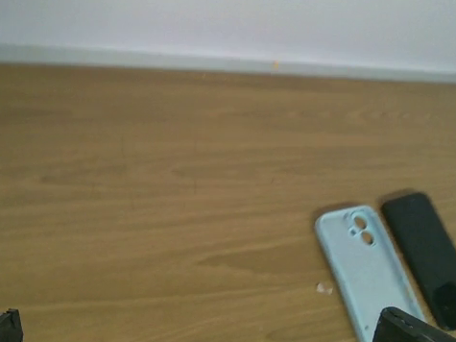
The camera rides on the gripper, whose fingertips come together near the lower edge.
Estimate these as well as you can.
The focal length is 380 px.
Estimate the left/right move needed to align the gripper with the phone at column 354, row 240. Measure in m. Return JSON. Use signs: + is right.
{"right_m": 0.168}
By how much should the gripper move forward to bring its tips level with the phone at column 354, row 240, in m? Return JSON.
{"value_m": 0.264}
